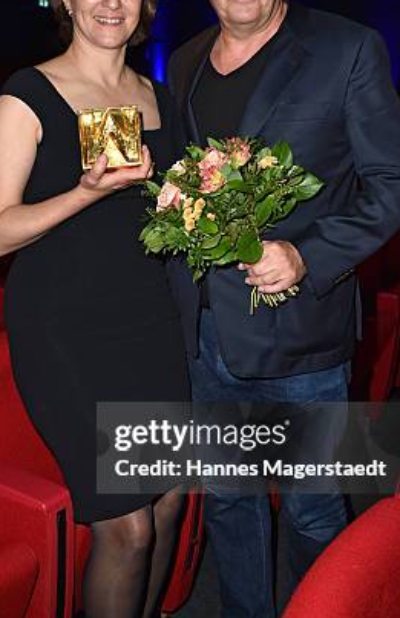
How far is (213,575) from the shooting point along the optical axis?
2.60 m

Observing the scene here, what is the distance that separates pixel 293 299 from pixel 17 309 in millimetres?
638

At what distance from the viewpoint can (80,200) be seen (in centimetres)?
149

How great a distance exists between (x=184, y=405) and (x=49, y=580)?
49 centimetres

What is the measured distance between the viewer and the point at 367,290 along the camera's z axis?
12.4 feet

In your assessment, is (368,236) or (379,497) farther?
(379,497)

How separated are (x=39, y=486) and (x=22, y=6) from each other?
1294 cm

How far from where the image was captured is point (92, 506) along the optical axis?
5.39ft

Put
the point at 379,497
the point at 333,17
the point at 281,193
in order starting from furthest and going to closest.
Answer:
the point at 379,497, the point at 333,17, the point at 281,193

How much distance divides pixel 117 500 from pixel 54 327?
0.40 metres

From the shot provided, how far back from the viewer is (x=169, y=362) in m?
1.77

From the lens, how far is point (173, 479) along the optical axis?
1.83 meters

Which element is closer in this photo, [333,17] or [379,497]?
[333,17]

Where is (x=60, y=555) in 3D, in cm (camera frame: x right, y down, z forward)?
(-30, 53, 164)

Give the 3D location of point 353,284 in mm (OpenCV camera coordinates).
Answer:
(386, -62, 1927)

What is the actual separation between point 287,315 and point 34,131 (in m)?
0.71

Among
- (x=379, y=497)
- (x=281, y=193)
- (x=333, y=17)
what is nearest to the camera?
(x=281, y=193)

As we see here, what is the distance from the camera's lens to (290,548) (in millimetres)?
2001

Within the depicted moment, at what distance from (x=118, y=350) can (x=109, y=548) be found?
1.42ft

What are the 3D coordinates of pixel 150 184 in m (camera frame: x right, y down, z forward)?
(-0.10, -0.25, 1.54)

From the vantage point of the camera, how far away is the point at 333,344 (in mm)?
1857

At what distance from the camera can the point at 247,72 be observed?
1.86m

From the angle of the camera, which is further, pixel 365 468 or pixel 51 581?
pixel 365 468
